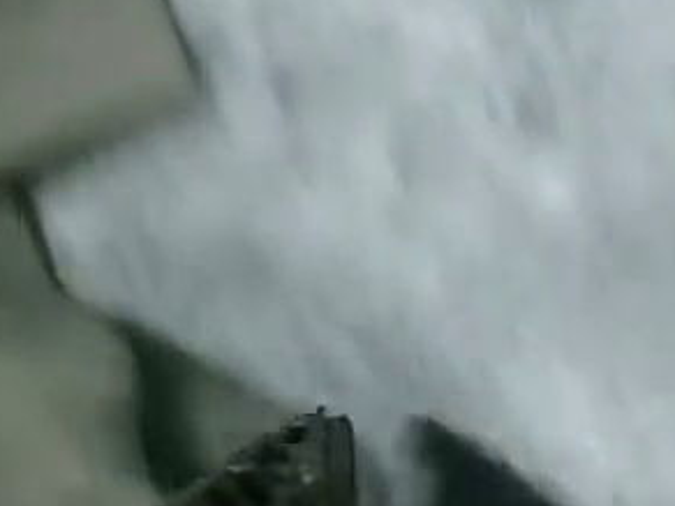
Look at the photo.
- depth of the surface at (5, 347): 172 mm
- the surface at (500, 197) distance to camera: 163 mm
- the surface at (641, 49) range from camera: 154 mm
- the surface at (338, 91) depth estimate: 162 mm
